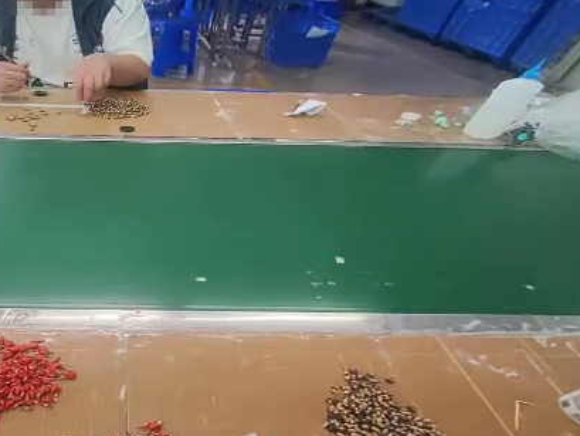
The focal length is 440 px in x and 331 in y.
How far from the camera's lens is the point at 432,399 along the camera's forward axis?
53.3 centimetres

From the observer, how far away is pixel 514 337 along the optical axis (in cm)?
67.7

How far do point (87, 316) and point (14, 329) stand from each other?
0.290 feet

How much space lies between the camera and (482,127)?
136.6 cm

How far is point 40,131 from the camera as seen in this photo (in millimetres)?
912

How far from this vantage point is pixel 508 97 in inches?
52.21

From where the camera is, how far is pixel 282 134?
1139 mm

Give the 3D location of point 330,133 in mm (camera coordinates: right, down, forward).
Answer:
(70, -252, 1204)

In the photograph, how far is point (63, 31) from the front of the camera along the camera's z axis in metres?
1.139

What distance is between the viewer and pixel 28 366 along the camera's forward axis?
37.8 centimetres

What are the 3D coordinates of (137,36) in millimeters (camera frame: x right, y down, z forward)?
(-402, -641, 1224)

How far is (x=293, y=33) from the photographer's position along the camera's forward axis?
4175 mm

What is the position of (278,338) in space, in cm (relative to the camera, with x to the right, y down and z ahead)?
(-1.1, 18.4, 53.6)

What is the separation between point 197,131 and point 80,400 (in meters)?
0.849
